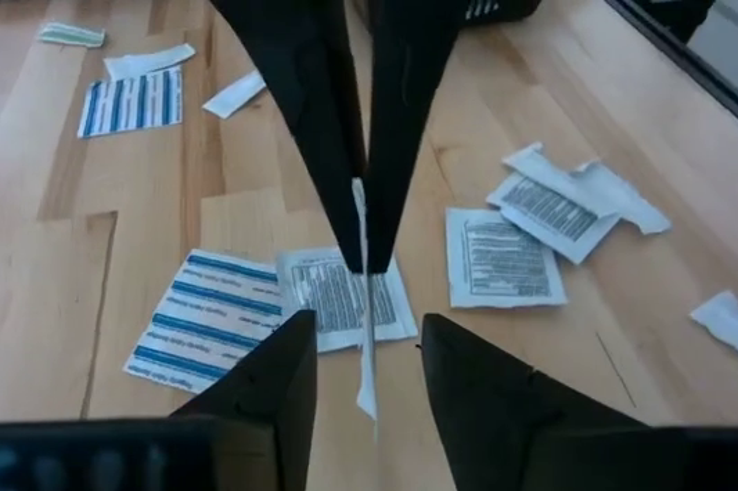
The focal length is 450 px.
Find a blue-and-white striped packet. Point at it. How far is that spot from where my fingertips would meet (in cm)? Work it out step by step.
Where the fingertips would meet: pixel (375, 330), depth ≈ 11.0 cm
Blue-and-white striped packet: pixel (130, 104), depth ≈ 28.7 cm
Ahead = object depth - fingertip depth = 28.7 - 11.0 = 17.7 cm
Right of the fingertips ≈ -14.1 cm
Down from the fingertips ≈ -11.4 cm
Straight-line distance = √(ahead² + right² + down²) = √(17.7² + (-14.1)² + (-11.4)²) = 25.3 cm
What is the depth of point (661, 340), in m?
0.183
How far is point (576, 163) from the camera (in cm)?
24.4
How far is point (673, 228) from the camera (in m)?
0.216
